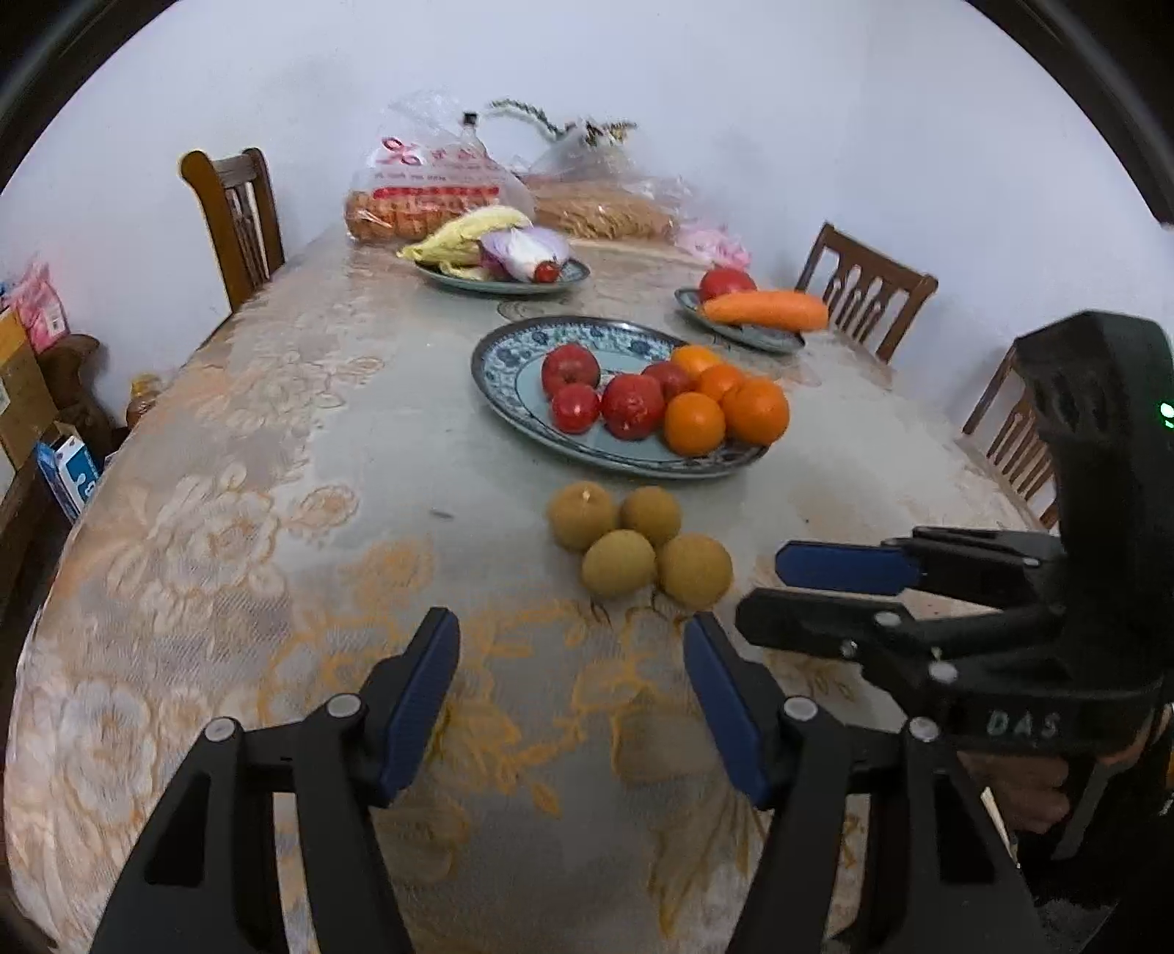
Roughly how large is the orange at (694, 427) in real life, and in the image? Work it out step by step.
Actual size ≈ 3.1 cm
Endpoints: (694, 392), (694, 456)
Apparent size = 456 - 392 = 64 px
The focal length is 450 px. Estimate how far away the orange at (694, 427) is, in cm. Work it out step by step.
Depth = focal length * actual size / apparent size = 450 * 3.1 / 64 = 21.8 cm
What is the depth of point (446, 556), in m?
0.161
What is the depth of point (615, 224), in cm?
62.9
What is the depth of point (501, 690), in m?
0.127
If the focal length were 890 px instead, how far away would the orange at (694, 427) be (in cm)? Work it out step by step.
Depth = focal length * actual size / apparent size = 890 * 3.1 / 64 = 43.1 cm
